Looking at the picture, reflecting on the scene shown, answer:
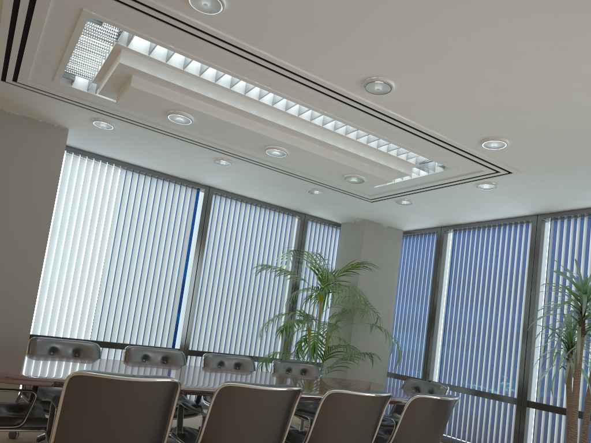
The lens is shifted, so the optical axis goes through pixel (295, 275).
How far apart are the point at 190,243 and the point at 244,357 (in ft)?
6.74

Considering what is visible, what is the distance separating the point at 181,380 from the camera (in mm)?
3765

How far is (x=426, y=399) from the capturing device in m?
4.14

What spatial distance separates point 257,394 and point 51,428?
4.31 feet

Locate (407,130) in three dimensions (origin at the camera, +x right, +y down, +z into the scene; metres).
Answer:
(0.96, -1.24, 4.34)

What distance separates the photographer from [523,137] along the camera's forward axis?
13.7ft

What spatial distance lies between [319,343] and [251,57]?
4.67 m

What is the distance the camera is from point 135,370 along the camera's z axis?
4021 millimetres

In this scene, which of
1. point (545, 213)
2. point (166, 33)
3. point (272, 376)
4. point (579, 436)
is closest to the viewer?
point (166, 33)

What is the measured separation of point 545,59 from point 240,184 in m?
4.29

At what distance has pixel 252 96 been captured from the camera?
413cm

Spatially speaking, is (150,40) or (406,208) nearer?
(150,40)

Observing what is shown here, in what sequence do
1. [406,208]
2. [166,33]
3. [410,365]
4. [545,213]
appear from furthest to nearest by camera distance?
1. [410,365]
2. [406,208]
3. [545,213]
4. [166,33]

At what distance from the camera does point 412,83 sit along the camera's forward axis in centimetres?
357

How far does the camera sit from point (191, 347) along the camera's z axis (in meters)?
7.00

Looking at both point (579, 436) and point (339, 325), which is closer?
point (579, 436)

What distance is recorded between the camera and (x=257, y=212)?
7573mm

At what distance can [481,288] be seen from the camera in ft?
22.6

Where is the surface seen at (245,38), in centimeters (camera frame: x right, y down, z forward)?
(-32, -153, 329)

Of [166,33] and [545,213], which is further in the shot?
[545,213]

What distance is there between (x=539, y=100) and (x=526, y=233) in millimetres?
3311

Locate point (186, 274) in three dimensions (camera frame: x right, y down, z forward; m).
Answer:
(-1.50, -0.02, 7.01)

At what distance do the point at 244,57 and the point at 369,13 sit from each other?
100 cm
